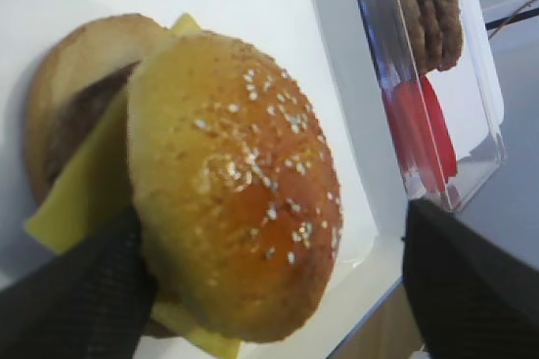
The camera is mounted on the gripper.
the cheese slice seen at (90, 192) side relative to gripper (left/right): Left
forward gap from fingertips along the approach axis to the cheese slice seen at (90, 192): 0.013 m
